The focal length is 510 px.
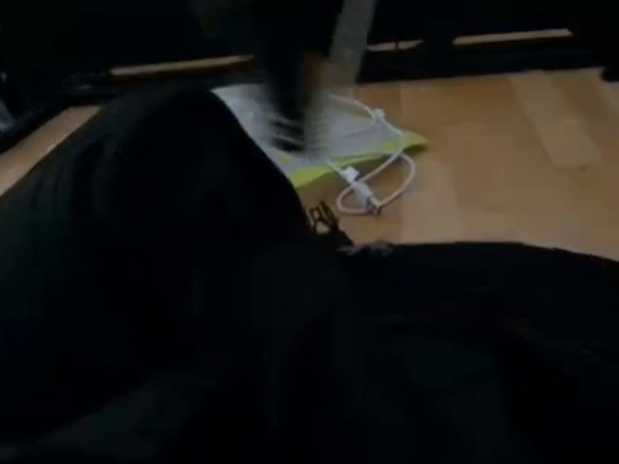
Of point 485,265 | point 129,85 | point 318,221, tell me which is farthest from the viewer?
point 129,85

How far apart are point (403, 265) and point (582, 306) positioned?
4.11 inches

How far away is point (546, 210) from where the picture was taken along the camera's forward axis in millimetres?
376

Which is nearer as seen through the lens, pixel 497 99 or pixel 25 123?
pixel 497 99

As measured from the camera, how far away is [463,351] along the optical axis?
0.252 m

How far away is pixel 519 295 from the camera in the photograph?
0.285 meters

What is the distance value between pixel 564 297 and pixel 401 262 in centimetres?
9.7

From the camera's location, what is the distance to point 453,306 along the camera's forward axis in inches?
11.18

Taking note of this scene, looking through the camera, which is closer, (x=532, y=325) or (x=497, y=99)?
(x=532, y=325)

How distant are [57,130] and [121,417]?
70.5cm

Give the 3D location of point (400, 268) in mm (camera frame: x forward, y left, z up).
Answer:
(316, -57, -23)

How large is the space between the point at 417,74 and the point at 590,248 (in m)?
0.398

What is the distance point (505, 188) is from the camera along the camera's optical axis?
41.0cm

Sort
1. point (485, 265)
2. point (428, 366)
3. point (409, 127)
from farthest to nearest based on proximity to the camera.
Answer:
point (409, 127) > point (485, 265) > point (428, 366)

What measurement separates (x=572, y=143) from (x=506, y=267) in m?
0.221

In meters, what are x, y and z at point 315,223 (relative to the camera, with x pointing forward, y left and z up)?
(0.396, -0.005, 0.006)

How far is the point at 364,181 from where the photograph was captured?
0.445 metres

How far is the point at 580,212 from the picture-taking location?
0.368 meters

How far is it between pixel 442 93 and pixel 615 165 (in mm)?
245

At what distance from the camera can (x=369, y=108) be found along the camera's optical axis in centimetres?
58.5

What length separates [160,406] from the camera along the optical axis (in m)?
0.067

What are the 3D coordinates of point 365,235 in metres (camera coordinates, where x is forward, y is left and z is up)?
(0.380, -0.043, -0.003)

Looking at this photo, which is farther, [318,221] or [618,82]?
[618,82]
